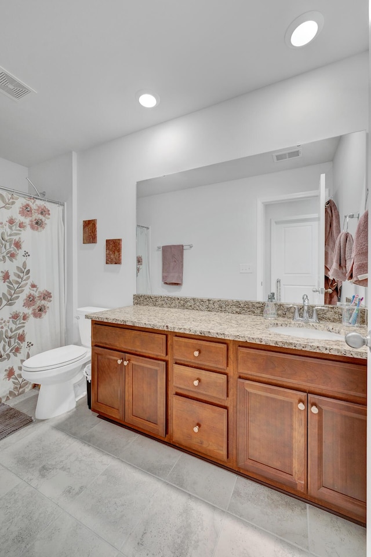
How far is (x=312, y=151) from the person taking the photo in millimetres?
1587

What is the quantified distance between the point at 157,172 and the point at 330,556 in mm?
2512

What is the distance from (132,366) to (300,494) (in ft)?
3.72

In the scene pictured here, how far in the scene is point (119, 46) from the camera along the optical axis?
4.69 feet

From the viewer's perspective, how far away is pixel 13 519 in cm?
115

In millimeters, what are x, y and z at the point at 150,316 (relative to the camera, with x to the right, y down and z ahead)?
(-252, 273, 1759)

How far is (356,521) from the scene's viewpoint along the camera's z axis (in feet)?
3.64

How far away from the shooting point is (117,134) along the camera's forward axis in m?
2.32

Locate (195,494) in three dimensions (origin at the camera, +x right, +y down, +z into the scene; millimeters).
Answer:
(53, 1125, 1276)

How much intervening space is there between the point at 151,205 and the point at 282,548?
7.38ft

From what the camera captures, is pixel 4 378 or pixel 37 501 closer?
pixel 37 501

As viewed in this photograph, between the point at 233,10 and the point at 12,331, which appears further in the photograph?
the point at 12,331

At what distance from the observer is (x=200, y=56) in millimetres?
1496

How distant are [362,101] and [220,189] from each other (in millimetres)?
961

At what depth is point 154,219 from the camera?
7.08 ft

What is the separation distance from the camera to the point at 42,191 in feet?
9.51

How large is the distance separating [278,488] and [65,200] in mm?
3042

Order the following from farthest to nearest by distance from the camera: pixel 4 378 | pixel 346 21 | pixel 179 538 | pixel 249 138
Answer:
pixel 4 378 > pixel 249 138 > pixel 346 21 > pixel 179 538

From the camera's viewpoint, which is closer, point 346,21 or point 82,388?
point 346,21

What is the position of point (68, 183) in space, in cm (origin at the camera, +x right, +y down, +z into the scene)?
(-128, -104, 268)

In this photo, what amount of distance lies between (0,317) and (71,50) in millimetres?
2115

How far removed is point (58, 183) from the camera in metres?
2.78

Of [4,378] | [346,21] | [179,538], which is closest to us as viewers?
[179,538]
